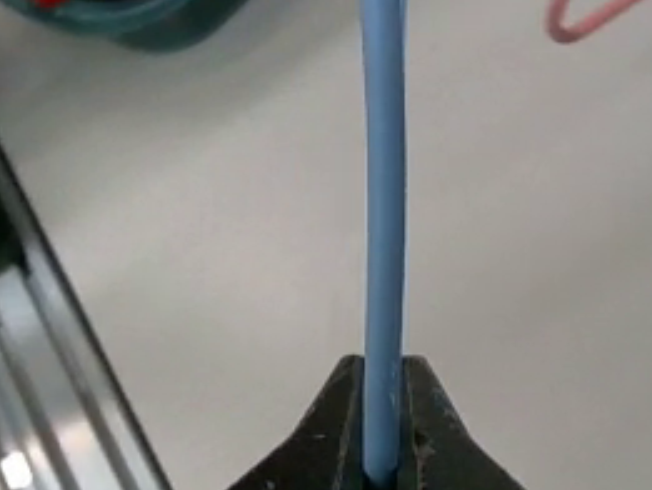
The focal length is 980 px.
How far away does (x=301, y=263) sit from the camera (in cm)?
59.4

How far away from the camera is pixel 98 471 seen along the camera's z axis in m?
0.564

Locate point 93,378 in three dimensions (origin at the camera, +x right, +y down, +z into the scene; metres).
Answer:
(-0.135, 0.078, 0.588)

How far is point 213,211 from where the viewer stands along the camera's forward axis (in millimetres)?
620

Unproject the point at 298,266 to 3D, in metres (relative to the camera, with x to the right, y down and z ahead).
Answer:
(-0.015, 0.013, 0.593)

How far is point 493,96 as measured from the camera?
613 millimetres

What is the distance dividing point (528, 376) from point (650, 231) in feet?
0.371

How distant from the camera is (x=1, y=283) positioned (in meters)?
0.625

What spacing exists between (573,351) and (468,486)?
0.464 meters

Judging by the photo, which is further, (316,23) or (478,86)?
(316,23)

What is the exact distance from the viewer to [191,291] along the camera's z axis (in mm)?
601

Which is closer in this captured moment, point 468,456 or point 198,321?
point 468,456

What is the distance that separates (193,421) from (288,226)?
0.129 m

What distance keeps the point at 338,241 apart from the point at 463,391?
0.393 ft

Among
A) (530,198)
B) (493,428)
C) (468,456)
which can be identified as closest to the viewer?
(468,456)

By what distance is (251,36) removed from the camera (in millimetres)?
669

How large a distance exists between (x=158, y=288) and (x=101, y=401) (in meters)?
0.075

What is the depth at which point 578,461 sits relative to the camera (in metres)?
0.514

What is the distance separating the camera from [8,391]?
0.594 metres

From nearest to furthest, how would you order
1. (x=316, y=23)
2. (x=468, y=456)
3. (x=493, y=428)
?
(x=468, y=456) → (x=493, y=428) → (x=316, y=23)

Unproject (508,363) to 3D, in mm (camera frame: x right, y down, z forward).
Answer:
(103, 67, 543)

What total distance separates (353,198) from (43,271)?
0.198 metres
